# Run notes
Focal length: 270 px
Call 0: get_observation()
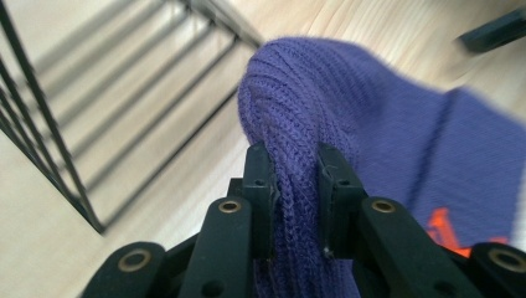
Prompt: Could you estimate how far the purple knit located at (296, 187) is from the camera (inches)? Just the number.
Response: 3.6

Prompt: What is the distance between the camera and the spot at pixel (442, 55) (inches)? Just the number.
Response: 9.1

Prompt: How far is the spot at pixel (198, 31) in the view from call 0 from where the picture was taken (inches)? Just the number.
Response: 9.8

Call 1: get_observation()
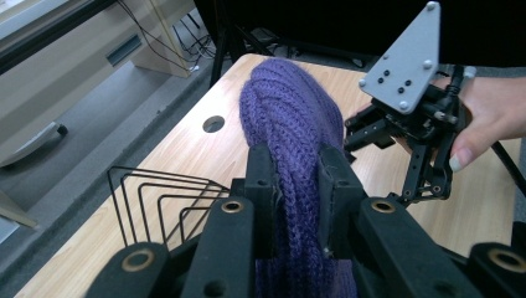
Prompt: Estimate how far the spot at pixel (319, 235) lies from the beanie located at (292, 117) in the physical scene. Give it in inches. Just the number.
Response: 1.8

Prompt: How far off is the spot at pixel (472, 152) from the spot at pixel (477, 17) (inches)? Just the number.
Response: 47.1

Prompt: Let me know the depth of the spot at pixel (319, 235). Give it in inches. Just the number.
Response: 3.5

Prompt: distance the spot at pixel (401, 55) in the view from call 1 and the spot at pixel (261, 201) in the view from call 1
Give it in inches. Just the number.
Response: 8.0

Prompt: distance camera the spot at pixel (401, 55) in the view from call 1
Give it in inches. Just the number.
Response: 8.6

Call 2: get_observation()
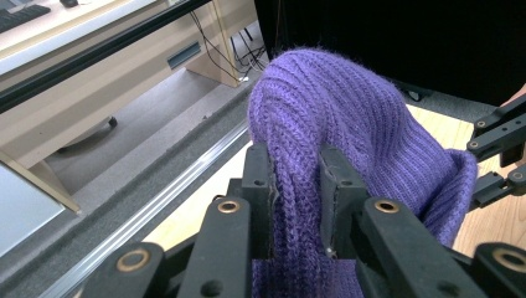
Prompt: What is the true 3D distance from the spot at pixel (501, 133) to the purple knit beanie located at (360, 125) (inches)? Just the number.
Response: 6.3

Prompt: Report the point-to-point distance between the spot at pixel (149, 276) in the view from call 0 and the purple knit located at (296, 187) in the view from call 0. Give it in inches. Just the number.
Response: 2.1

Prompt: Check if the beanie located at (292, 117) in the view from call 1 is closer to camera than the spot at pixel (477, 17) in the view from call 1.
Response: Yes

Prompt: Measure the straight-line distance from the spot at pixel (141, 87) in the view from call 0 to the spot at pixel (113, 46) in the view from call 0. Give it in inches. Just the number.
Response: 2.2

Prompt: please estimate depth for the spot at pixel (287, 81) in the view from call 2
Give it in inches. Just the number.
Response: 4.7

